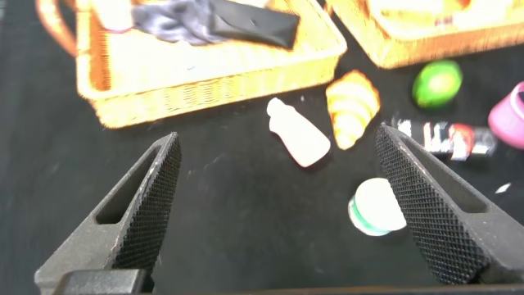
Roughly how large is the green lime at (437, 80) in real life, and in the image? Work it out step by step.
Real size: about 7.7 cm
Edge pixels: (437, 61), (437, 106)
Size in the image = 106 - 61 = 45 px
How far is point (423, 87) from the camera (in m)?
0.427
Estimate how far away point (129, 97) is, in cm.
36.1
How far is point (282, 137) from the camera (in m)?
0.386
